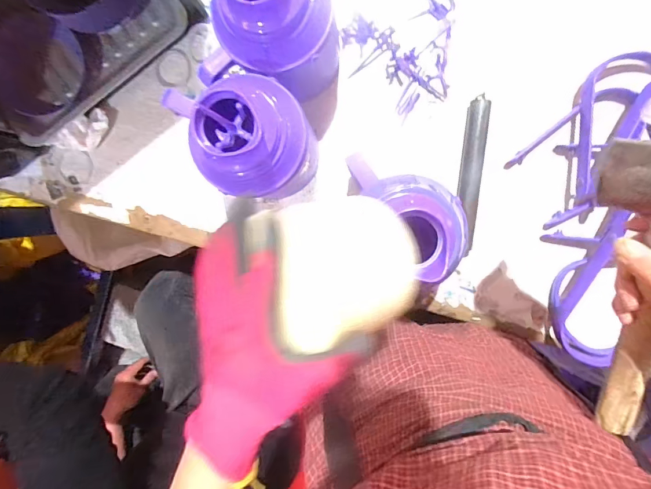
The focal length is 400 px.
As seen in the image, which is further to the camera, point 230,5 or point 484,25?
point 484,25

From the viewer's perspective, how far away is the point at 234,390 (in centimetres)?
26.7

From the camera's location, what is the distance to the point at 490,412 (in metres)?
0.38

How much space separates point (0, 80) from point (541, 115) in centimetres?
82.2

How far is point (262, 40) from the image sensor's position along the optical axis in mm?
458

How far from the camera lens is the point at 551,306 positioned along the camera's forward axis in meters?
0.62

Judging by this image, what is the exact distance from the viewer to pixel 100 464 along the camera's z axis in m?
0.61

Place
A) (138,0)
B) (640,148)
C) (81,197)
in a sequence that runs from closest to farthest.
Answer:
(640,148)
(138,0)
(81,197)

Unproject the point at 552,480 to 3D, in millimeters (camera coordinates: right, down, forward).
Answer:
(139, 144, 242)

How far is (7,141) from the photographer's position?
60.8 centimetres

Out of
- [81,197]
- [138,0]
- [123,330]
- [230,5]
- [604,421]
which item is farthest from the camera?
[123,330]

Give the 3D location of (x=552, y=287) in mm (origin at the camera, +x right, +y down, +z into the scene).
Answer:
(363, 68, 633)

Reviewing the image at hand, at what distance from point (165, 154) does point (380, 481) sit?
595 millimetres

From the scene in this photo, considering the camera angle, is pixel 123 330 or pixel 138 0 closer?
pixel 138 0

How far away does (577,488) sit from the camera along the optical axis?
9.26 inches

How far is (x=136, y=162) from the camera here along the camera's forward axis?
2.218 feet

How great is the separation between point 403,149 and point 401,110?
5.9cm

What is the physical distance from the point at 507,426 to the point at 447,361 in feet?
0.38

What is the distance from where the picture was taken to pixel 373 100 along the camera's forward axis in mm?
628

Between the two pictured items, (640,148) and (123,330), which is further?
(123,330)

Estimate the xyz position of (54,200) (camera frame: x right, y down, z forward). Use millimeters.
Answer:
(-470, -77, 685)

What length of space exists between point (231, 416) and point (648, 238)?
0.34m

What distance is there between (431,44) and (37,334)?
1.34 m
